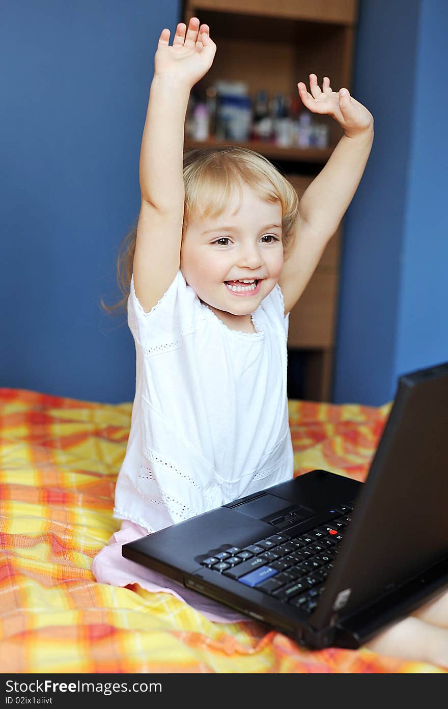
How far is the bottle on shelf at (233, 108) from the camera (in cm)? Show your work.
Edges: (233, 82), (233, 142)
Physical size ≈ 19.4 cm
Size in the image = 142 − 82 = 60 px
Focal length ≈ 750 px
Depth = focal length × physical size / size in the image = 750 × 19.4 / 60 = 242.5 cm
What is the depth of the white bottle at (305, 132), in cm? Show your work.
Edges: (304, 111), (303, 148)
Physical size ≈ 11.8 cm
Size in the image = √((304 − 303)² + (148 − 111)²) = 37 px
Depth = focal length × physical size / size in the image = 750 × 11.8 / 37 = 239.2 cm
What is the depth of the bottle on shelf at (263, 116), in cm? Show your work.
Edges: (264, 91), (261, 141)
Physical size ≈ 16.4 cm
Size in the image = √((264 − 261)² + (141 − 91)²) = 50 px
Depth = focal length × physical size / size in the image = 750 × 16.4 / 50 = 246.0 cm
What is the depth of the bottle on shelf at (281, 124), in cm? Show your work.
Edges: (280, 94), (283, 147)
Physical size ≈ 17.3 cm
Size in the image = √((283 − 280)² + (147 − 94)²) = 53 px
Depth = focal length × physical size / size in the image = 750 × 17.3 / 53 = 244.8 cm
